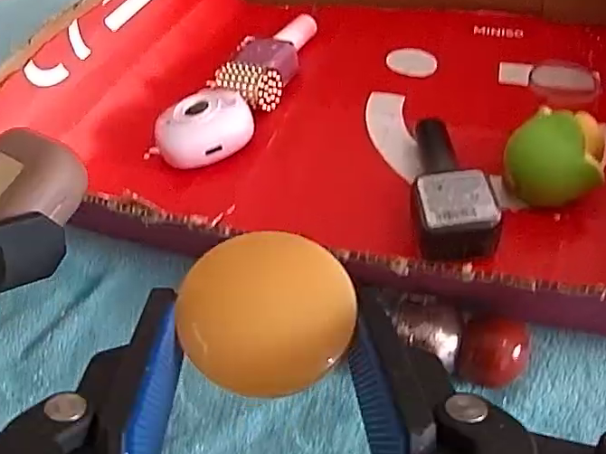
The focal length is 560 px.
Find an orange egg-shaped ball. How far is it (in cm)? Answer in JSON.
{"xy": [266, 312], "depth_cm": 10.6}
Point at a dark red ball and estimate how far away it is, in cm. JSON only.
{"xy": [494, 349], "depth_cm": 16.2}
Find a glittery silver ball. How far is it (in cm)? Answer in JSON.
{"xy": [430, 327], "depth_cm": 17.1}
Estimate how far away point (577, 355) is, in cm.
17.2
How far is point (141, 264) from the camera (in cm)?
24.7
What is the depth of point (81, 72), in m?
0.34
